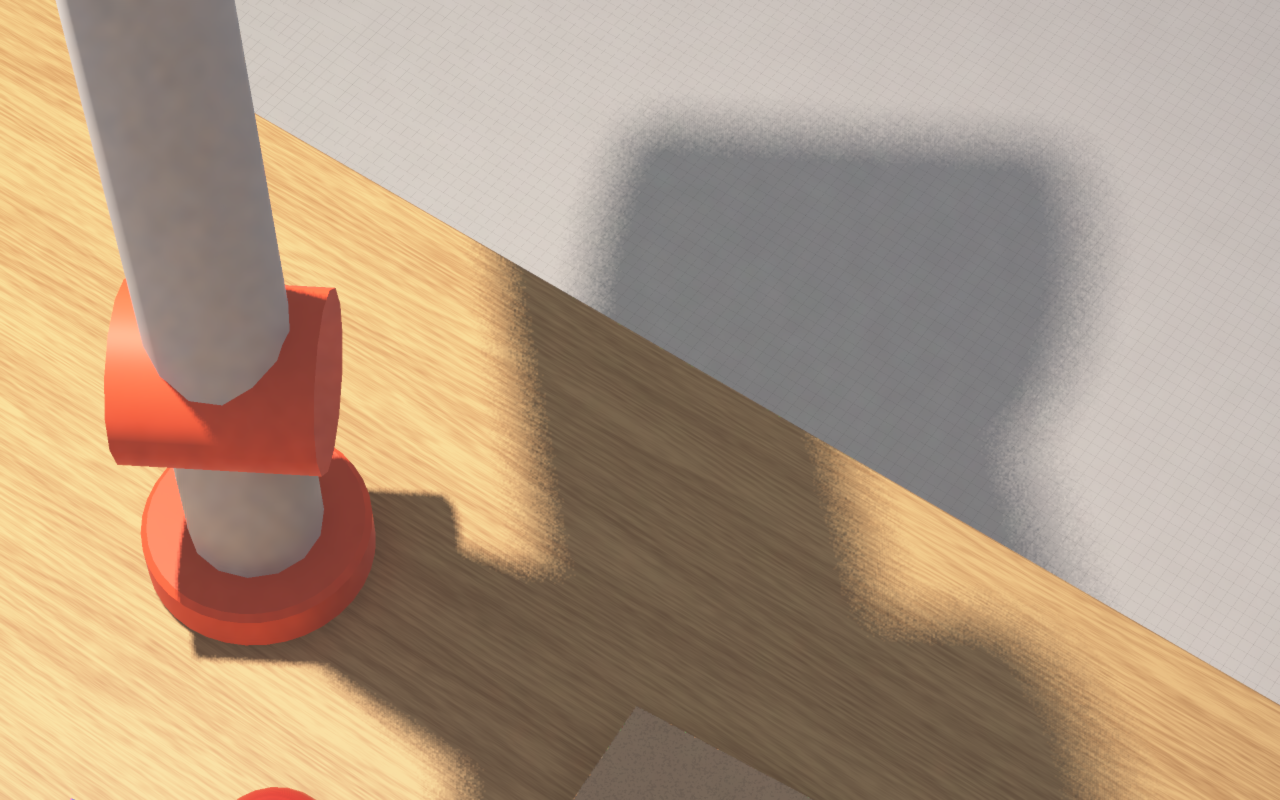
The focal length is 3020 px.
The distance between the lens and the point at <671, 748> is 1.77 m.
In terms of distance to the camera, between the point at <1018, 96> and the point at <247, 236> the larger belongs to the point at <1018, 96>.
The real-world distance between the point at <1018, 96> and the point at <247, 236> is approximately 1.48 m.
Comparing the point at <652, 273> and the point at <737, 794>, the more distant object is the point at <652, 273>.
